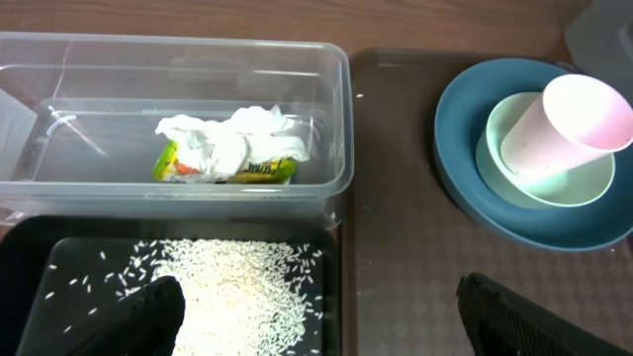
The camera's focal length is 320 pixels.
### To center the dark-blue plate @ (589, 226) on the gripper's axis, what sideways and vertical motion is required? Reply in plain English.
Move 24.9 centimeters to the right and 9.6 centimeters down.

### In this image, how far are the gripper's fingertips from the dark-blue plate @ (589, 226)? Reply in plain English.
About 31.8 centimeters.

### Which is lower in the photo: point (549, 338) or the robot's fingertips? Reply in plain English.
Point (549, 338) is lower in the photo.

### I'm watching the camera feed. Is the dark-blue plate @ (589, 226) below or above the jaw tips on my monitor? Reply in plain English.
The dark-blue plate @ (589, 226) appears above the jaw tips in the 2D image.

